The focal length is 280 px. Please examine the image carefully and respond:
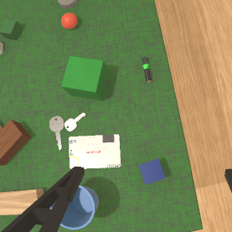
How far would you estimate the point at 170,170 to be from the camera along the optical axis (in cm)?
43.4

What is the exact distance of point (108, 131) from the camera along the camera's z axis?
0.46 metres

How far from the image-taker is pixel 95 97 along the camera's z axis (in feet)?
1.49

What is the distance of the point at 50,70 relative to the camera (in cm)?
49.4

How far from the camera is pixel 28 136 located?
46.9 cm

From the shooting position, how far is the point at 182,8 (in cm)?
127.5

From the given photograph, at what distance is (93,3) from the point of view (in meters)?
0.51

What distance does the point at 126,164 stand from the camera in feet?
1.46
